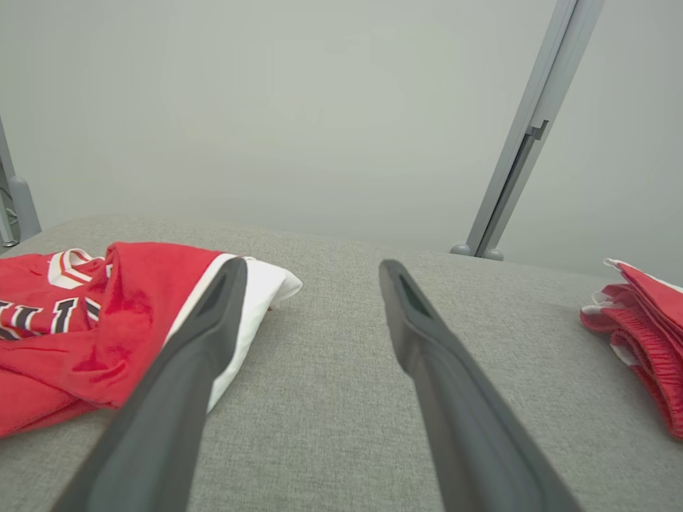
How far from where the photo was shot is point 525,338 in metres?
0.298

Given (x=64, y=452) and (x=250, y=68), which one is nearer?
(x=64, y=452)

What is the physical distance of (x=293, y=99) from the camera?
0.597 m

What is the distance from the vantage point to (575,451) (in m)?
0.216

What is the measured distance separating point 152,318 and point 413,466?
16.3 cm

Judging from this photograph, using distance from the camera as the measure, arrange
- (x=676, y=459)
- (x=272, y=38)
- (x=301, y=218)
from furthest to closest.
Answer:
(x=301, y=218) → (x=272, y=38) → (x=676, y=459)

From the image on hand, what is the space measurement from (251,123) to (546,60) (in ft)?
1.653

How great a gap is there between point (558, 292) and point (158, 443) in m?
0.420

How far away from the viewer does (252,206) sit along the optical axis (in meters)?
0.704

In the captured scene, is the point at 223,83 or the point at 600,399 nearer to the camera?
the point at 600,399

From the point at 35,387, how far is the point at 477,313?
31.7 centimetres

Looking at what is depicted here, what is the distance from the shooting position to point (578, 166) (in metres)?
0.642

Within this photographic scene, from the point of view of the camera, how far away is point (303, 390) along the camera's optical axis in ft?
0.728

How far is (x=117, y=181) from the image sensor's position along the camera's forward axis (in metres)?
0.686

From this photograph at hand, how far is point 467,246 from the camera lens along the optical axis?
73.5 cm

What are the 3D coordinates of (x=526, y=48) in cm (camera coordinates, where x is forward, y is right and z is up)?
(55.0, 29.4, 33.0)

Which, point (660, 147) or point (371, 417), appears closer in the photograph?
point (371, 417)

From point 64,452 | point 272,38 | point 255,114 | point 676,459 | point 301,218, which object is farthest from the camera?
point 301,218

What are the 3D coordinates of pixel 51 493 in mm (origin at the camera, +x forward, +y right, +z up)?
(153, -137, -113)

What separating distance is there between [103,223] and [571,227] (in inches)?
31.53

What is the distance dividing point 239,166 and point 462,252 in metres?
0.481

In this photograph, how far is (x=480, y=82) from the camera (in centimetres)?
57.7

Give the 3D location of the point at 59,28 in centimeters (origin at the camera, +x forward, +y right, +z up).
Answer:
(54.2, -48.4, 39.3)
